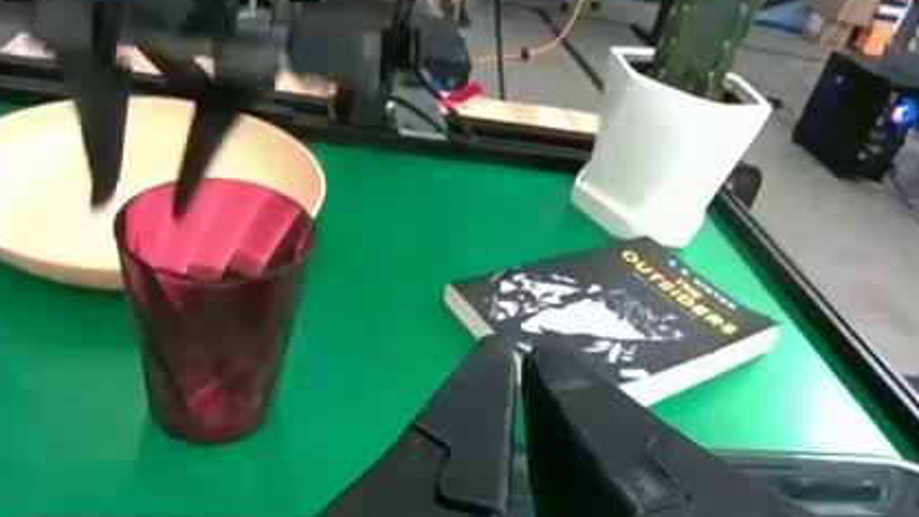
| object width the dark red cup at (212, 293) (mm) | 70 |
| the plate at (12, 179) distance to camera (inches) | 19.1 |
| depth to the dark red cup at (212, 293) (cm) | 29.8 |
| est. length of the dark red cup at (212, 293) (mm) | 129 |
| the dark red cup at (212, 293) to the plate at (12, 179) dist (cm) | 28.6 |
